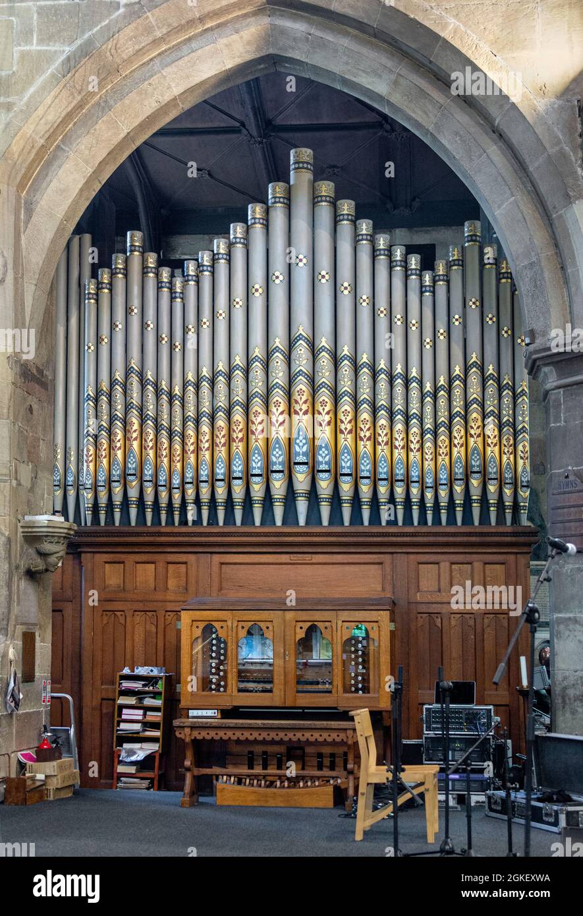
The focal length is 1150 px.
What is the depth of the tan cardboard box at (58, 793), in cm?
970.3
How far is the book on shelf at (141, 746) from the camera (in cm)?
1121.9
